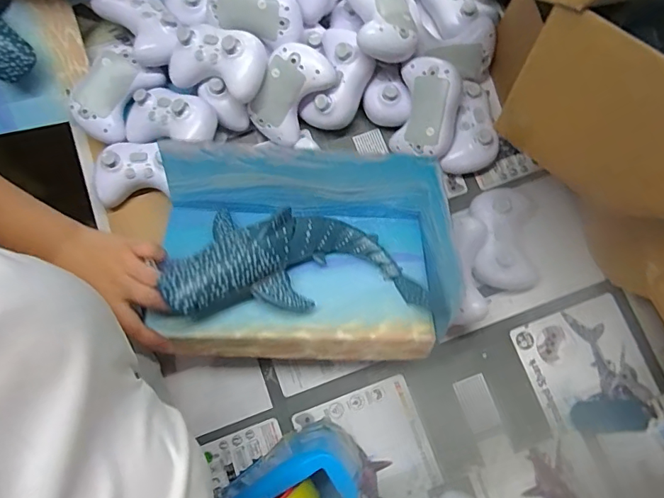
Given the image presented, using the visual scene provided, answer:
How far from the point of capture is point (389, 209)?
20.31 inches

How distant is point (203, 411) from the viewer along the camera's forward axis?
50.0 cm

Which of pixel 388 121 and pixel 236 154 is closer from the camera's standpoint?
pixel 236 154

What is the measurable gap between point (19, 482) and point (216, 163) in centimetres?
33.2

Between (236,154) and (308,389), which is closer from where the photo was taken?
(236,154)

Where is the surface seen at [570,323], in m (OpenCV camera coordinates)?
(0.271, 0.085, 0.526)

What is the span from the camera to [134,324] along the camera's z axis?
42.2 centimetres

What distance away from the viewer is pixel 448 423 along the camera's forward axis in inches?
19.76

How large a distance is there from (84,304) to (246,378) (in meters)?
0.28

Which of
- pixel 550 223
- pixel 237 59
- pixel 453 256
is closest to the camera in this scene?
pixel 453 256

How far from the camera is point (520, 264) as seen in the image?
1.683 ft

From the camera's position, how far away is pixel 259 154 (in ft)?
1.51

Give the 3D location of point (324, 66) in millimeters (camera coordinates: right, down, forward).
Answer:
(-8, -200, 503)

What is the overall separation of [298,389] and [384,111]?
0.33m

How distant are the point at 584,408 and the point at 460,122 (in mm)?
346

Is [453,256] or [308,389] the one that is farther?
[308,389]

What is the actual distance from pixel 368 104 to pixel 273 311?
0.27 meters

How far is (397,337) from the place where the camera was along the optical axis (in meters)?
0.44

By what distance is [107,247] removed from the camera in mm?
422

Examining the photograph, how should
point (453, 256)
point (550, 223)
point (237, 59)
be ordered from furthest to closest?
point (550, 223)
point (237, 59)
point (453, 256)

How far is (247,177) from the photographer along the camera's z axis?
482 mm

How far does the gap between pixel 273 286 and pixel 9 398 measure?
0.835ft

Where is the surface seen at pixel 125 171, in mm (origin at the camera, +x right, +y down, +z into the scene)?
(-231, -86, 517)
